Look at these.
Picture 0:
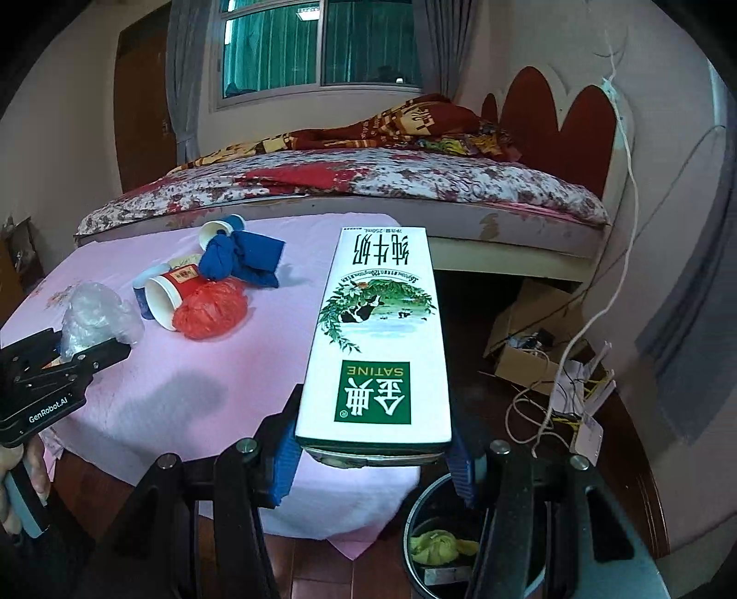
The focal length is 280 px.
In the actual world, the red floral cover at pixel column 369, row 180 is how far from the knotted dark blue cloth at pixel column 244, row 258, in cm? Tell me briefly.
41.6 cm
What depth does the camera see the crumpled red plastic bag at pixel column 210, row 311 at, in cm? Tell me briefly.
27.4 cm.
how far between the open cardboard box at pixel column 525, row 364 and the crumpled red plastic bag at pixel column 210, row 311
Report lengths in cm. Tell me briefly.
Looks like 78.8 cm.
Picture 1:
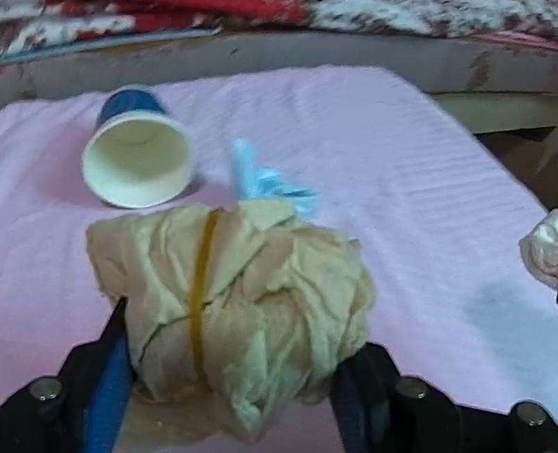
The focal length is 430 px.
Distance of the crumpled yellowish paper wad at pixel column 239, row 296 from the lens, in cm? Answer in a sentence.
I'd say 9.0 cm.
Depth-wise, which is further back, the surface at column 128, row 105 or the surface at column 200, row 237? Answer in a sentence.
I'd go with the surface at column 128, row 105.
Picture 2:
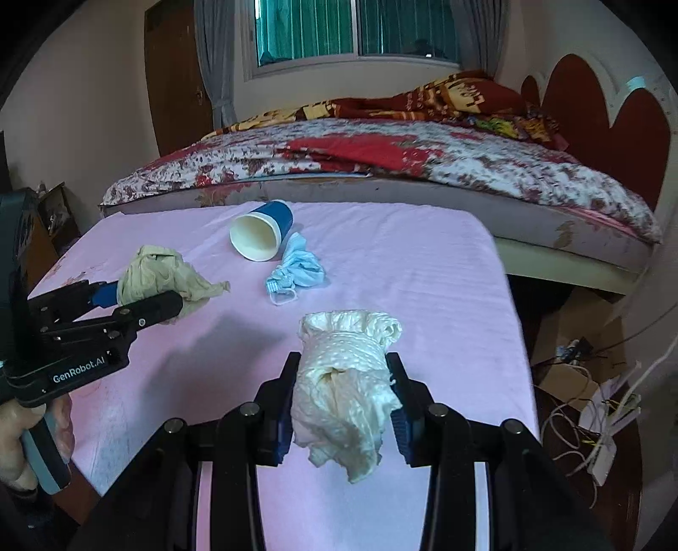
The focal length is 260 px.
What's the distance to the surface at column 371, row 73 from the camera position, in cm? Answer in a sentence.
It's roughly 133.9 cm from the lens.
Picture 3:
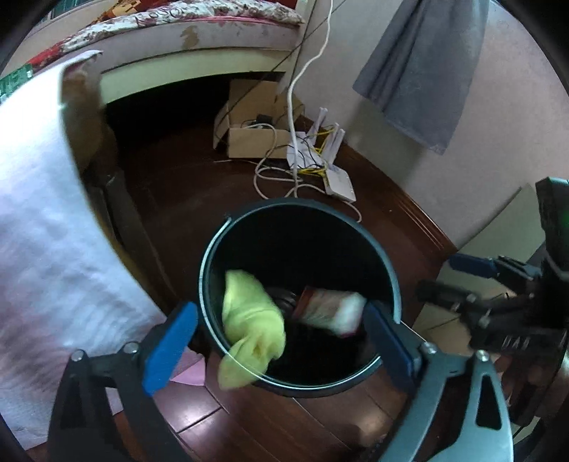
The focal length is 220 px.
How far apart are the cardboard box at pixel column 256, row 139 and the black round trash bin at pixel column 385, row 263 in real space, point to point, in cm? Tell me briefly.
Around 56.1 cm, point to point.
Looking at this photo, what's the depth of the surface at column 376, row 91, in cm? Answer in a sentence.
Its depth is about 44.8 cm.
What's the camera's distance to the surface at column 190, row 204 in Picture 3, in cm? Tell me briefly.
About 56.1 cm.
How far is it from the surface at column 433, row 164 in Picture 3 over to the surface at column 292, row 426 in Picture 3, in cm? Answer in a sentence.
It's about 81.9 cm.
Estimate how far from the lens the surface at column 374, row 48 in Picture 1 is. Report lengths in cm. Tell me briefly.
54.7 cm.
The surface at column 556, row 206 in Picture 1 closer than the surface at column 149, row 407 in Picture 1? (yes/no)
No
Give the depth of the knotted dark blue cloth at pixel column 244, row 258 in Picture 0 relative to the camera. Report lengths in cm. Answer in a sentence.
Its depth is about 33.0 cm.
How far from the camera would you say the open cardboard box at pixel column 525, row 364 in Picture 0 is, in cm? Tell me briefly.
Looks like 73.1 cm.
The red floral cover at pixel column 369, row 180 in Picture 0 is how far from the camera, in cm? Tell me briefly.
62.2 cm from the camera.
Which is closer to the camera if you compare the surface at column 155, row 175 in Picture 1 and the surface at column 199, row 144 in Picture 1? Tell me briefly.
The surface at column 155, row 175 in Picture 1.
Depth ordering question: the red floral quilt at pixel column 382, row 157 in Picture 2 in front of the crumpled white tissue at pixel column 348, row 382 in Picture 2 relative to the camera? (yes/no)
No
